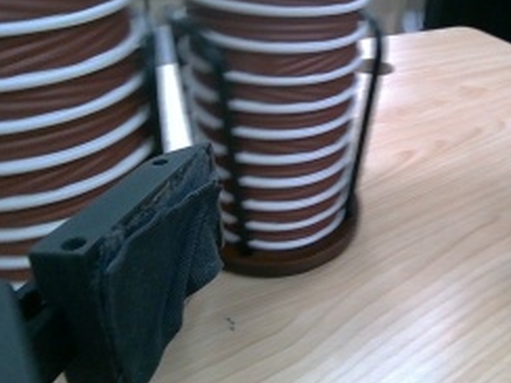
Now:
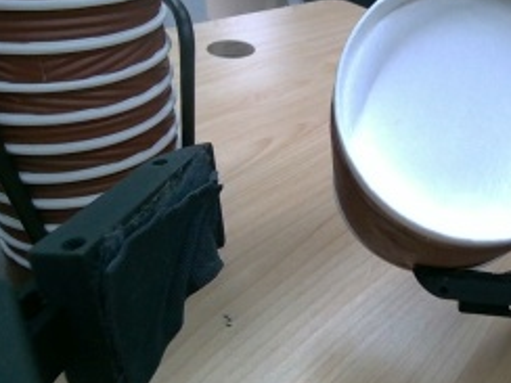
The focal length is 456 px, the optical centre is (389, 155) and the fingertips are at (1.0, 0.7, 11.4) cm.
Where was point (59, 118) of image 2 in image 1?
[281, 108]
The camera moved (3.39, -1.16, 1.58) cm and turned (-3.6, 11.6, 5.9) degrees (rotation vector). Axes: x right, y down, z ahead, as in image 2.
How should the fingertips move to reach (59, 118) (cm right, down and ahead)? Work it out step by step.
In image 1: (281, 108)
Lens distortion: small
Without the rotation = (281, 108) rotated by (3.6, -11.6, -5.9) degrees = (170, 92)
Parallax in x = 170 - 59 = 111 px
Pixels from centre = 170 - 389 = -219 px
Depth = (focal length * move right - pixels from centre * move ahead) / parallax = (456 * 3.39 - (-219) * 1.58) / 111 = (1545.84 - (-346.02)) / 111 = 1891.86 / 111 = 17.0 cm
Right of the camera = (x - centre x) * depth / focal length = (59 - 389) * 17.0 / 456 = -12.3 cm
Down from the camera = (y - centre y) * depth / focal length = (118 - 155) * 17.0 / 456 = -1.4 cm
Offset = (right, down, depth) - fingertips = (-12.3, -1.4, 17.0) - (1.0, 0.7, 11.4) = (-13.3, -2.1, 5.6) cm
Between the fingers? no
